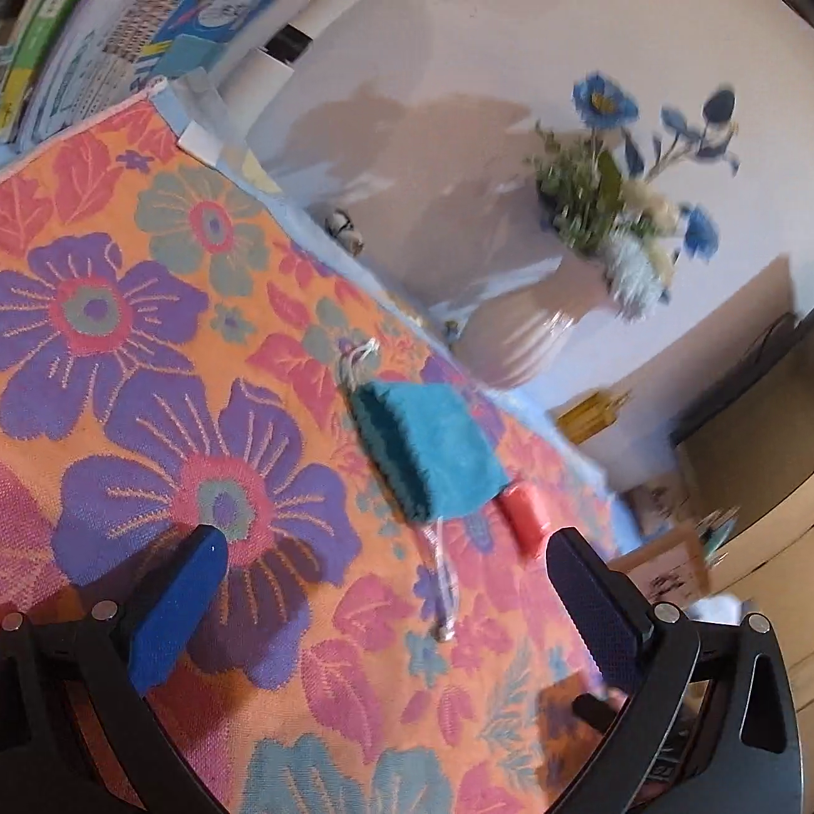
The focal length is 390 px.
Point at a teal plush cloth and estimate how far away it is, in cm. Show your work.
Position in the image: (445, 448)
Opposite edges: (391, 382), (467, 514)
Span in the image = √((467 - 391)² + (514 - 382)²) = 152 px
Real span ≈ 8.8 cm
Depth = focal length × real span / span in the image = 390 × 8.8 / 152 = 22.6 cm
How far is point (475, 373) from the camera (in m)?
0.371
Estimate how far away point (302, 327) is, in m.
0.212
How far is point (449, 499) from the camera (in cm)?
20.7
